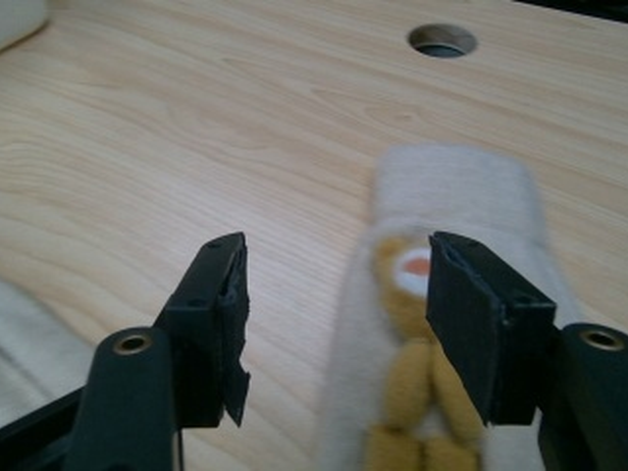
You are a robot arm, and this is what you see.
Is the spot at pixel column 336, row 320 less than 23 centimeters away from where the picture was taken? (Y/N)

Y

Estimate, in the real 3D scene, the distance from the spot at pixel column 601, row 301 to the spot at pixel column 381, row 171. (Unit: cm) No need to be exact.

12 centimeters

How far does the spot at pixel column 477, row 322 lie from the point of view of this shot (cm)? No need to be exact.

8 centimeters

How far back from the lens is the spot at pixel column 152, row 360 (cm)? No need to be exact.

6 centimeters

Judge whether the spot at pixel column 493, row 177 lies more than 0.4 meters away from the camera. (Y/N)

N

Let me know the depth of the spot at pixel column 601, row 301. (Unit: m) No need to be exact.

0.19 meters

